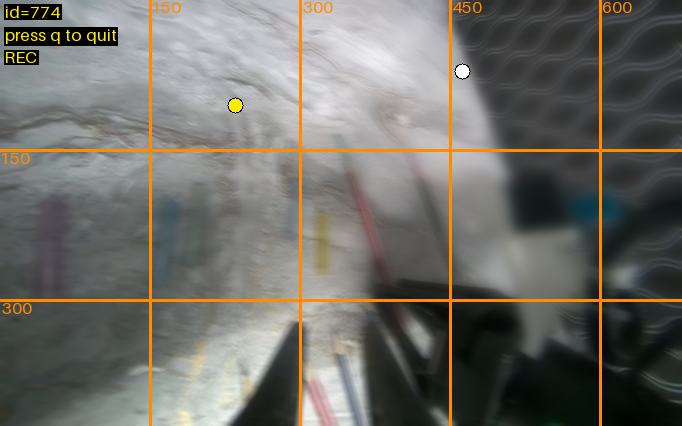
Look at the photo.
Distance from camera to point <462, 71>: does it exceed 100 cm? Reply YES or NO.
NO
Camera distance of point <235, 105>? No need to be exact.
It's 19 cm away.
